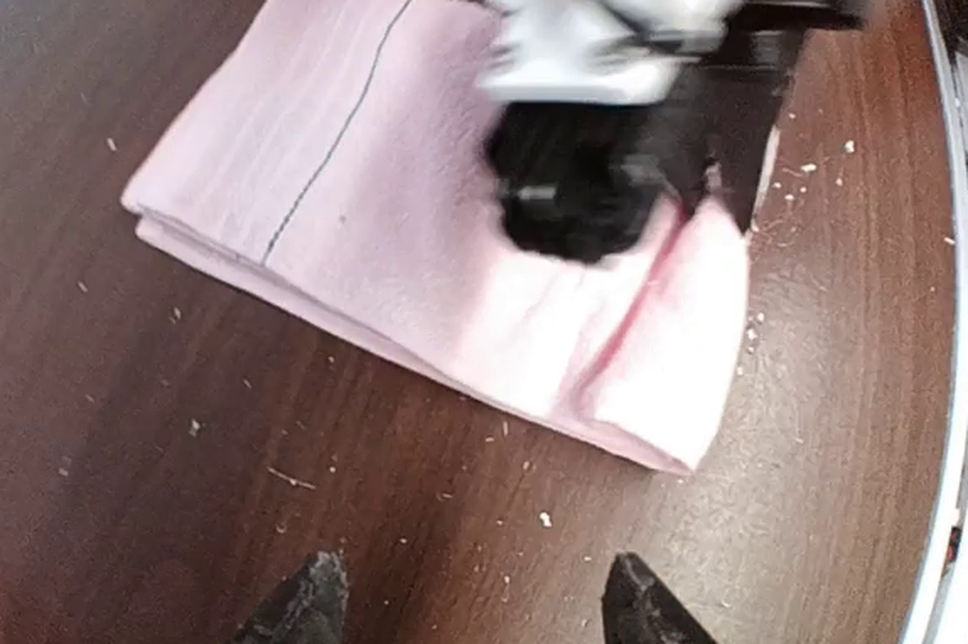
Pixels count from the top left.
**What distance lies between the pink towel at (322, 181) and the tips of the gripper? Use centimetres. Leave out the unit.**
17.9

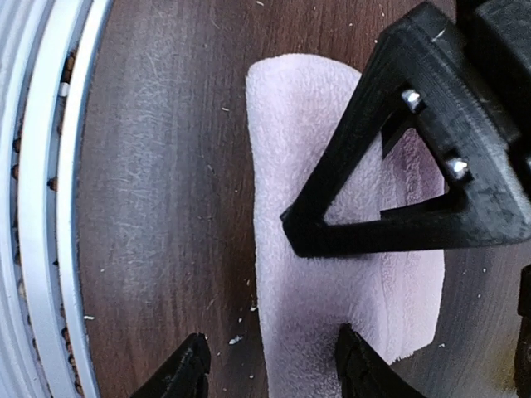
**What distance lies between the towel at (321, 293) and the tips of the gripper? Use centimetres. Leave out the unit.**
2.7

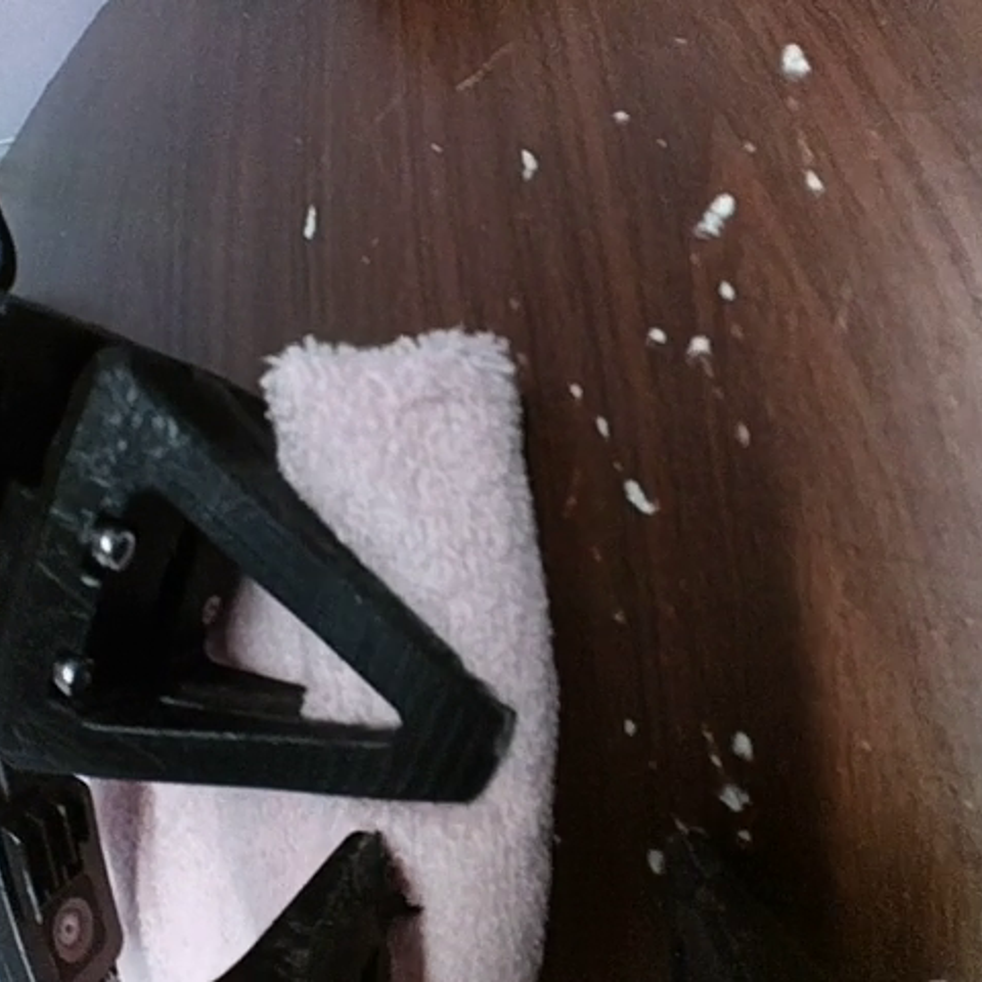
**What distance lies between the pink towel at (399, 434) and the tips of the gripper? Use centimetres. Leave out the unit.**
6.6

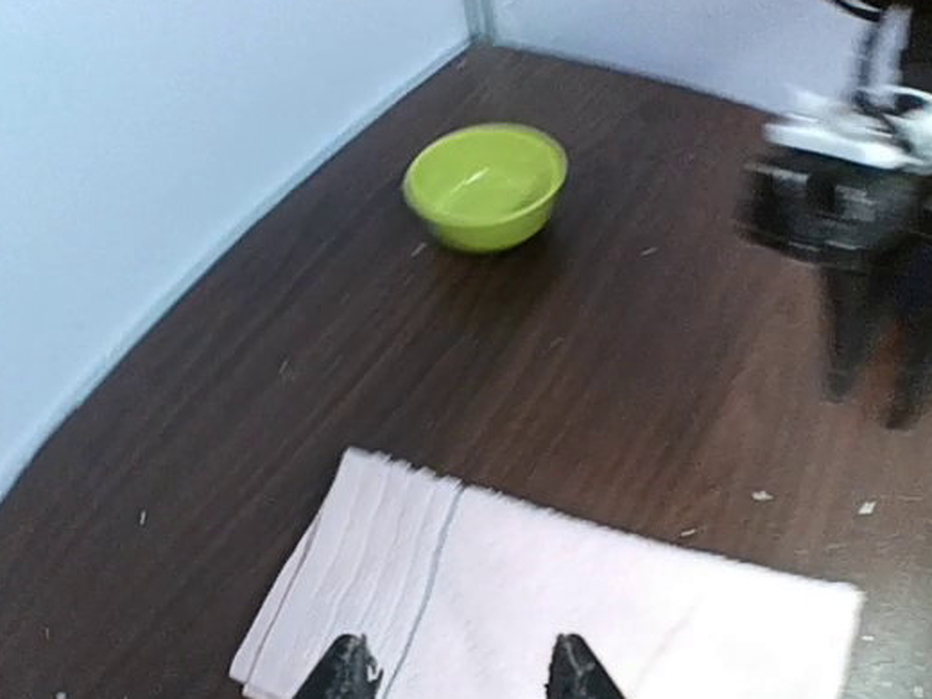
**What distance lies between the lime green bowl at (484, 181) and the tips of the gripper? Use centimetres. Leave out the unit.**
42.1

